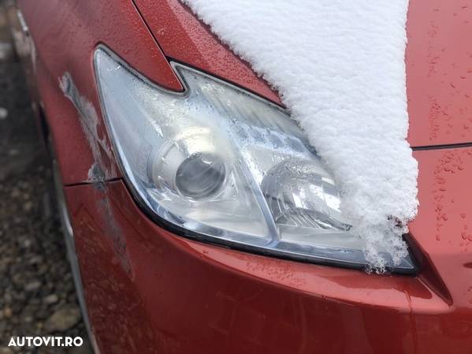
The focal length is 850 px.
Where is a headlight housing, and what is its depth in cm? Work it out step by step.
Position in the image: (224, 167)
Endpoints: (97, 80), (411, 271)
Span in the image = sqrt((411 - 97)^2 + (271 - 80)^2) = 368 px
True span ≈ 55.0 cm
Depth = focal length * true span / span in the image = 850 * 55.0 / 368 = 127.0 cm
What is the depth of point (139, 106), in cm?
131.4
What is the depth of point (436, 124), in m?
1.275
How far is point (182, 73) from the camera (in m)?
1.313
